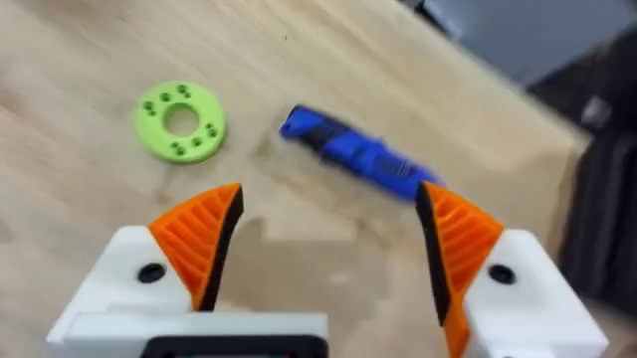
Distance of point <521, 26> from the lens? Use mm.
Looks like 1267 millimeters.

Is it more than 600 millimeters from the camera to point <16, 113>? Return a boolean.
False

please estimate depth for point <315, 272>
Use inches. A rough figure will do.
Approximately 16 inches.

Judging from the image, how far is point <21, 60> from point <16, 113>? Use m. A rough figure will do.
It's about 0.06 meters.

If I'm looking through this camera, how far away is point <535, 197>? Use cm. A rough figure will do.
About 51 centimeters from the camera.

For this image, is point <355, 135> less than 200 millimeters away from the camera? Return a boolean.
False

